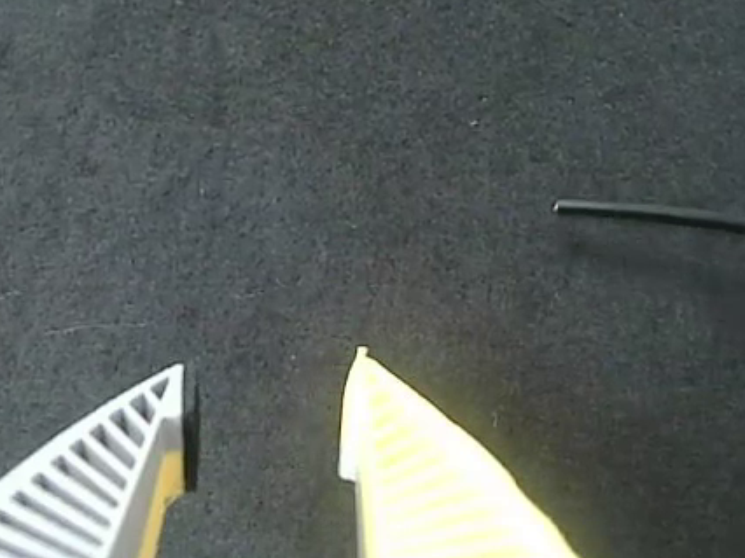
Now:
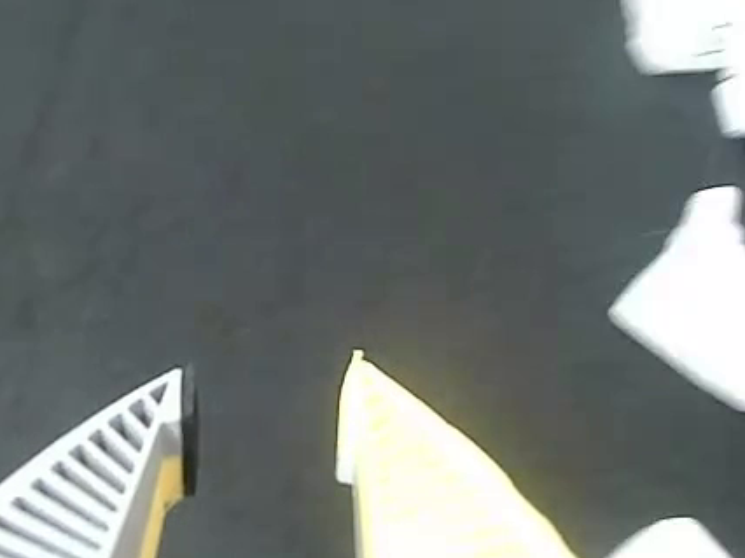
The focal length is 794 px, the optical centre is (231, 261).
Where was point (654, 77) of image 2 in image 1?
out of view
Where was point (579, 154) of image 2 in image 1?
out of view
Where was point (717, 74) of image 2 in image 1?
out of view
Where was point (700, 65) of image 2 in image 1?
out of view
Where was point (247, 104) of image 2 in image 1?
out of view
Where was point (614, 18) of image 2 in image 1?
out of view
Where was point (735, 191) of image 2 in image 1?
out of view
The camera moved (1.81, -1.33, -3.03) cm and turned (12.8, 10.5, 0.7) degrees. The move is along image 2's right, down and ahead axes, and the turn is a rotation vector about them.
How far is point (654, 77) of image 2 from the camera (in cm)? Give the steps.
Match in image 1: out of view, so can't triangulate
Estimated depth ≈ 30.8 cm
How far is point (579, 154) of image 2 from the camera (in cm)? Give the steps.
Match in image 1: out of view, so can't triangulate
Estimated depth ≈ 28.6 cm
